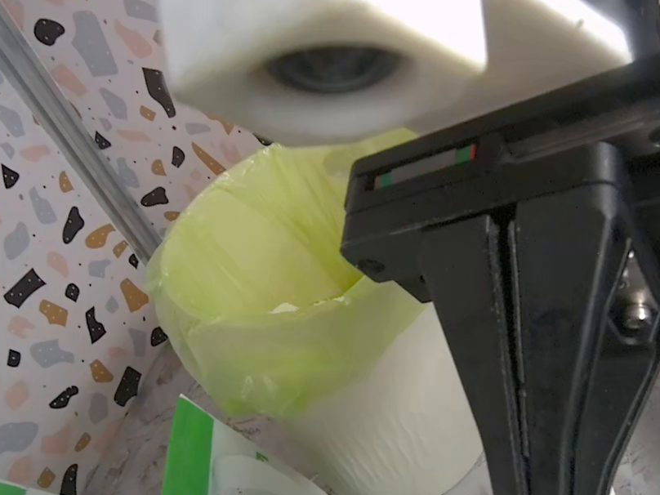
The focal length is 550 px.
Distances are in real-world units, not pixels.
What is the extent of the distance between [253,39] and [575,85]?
84mm

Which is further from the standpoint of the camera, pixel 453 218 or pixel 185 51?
pixel 453 218

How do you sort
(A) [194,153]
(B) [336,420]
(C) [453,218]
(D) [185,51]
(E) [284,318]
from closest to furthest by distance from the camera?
(D) [185,51] < (C) [453,218] < (E) [284,318] < (B) [336,420] < (A) [194,153]

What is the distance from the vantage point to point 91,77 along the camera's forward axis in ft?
2.58

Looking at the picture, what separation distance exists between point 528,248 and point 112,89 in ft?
2.50

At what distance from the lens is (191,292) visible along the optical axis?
49.7 centimetres

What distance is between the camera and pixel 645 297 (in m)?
0.12

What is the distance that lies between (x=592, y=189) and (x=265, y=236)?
50.7cm

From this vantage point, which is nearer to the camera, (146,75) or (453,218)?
(453,218)

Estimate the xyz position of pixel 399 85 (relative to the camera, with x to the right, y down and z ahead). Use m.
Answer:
(0.010, -0.021, 0.079)

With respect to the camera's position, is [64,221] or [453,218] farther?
[64,221]

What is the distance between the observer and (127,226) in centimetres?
89.2

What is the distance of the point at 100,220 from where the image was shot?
86.8cm

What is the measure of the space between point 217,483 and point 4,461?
1.433 feet

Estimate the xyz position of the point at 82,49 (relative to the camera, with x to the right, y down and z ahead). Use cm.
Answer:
(-28.1, -21.4, 76.6)

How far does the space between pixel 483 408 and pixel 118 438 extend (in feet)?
2.59

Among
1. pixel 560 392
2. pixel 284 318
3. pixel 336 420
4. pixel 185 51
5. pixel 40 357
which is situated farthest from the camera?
pixel 40 357

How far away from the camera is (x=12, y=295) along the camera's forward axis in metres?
0.74

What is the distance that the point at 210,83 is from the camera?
74mm

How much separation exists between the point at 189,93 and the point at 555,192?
73 mm

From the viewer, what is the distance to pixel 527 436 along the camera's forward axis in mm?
104

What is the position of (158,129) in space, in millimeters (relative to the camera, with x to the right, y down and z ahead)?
(-213, -138, 807)

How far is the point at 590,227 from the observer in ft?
0.34
